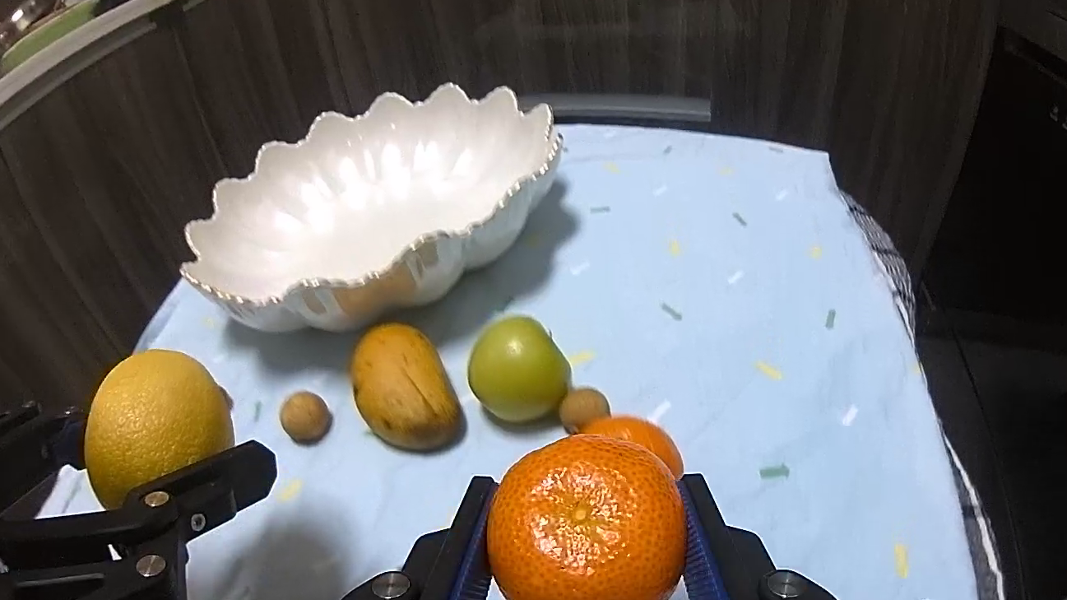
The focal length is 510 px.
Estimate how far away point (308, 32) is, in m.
0.609
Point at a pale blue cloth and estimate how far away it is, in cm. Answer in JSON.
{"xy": [708, 281], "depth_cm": 30.2}
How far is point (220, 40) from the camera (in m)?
0.605
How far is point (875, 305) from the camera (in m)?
0.269
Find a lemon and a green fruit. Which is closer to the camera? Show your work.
Lemon: at (160, 414), depth ≈ 10.2 cm
Green fruit: at (517, 365), depth ≈ 21.8 cm
Compare the depths: 10.2 < 21.8
Answer: lemon
